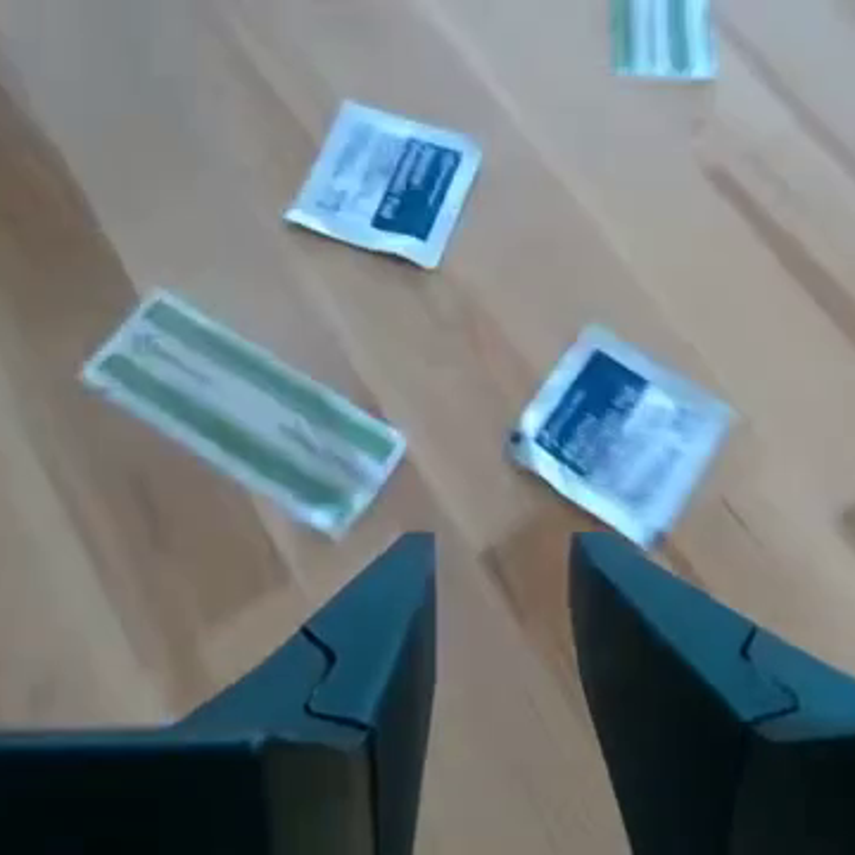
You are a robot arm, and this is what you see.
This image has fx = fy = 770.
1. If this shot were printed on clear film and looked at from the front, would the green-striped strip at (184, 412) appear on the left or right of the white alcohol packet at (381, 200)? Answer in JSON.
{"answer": "left"}
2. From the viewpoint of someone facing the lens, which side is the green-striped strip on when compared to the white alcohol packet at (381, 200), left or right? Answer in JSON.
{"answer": "right"}
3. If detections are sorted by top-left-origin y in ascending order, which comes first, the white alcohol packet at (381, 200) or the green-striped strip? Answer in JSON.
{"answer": "the white alcohol packet"}
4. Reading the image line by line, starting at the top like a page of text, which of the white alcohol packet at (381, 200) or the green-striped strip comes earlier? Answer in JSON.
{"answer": "the white alcohol packet"}
